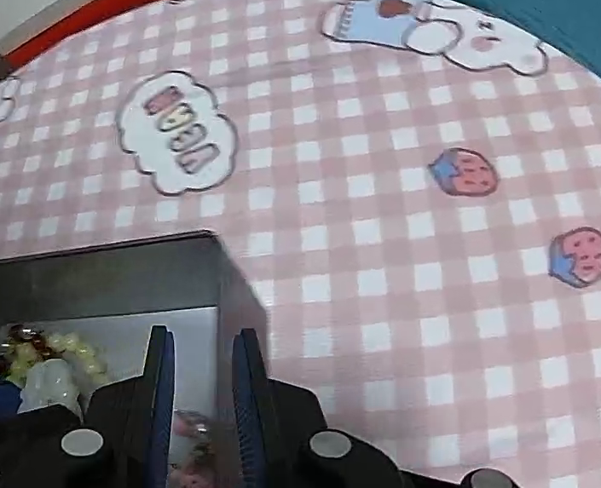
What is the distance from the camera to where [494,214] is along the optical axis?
22.5cm

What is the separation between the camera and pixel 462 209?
22.9 cm

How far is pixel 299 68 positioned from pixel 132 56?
0.116 metres

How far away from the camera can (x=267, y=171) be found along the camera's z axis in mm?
257

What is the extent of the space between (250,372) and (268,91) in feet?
0.684

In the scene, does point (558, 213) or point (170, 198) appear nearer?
point (558, 213)

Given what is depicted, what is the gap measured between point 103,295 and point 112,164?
9.7 centimetres

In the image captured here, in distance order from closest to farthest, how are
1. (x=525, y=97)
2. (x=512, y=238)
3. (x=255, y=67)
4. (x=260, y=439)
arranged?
(x=260, y=439) → (x=512, y=238) → (x=525, y=97) → (x=255, y=67)

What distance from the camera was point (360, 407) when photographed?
19.9 centimetres

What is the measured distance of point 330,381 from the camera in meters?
0.206

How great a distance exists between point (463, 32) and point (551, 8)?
0.503 metres

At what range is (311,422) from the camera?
3.67 inches

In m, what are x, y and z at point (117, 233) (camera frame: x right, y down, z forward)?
(-0.092, -0.005, 0.256)

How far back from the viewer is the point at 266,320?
0.216m

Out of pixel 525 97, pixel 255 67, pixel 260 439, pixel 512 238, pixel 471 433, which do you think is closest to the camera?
pixel 260 439

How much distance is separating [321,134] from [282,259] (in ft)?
0.226

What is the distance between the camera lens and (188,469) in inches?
7.61

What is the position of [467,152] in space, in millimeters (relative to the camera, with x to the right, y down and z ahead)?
(81, -42, 241)

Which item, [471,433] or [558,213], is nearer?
[471,433]

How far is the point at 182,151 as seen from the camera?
0.272m

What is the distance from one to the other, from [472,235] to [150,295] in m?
0.141

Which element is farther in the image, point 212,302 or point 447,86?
point 447,86

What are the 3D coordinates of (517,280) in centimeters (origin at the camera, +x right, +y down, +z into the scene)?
(9.2, 1.6, 21.0)
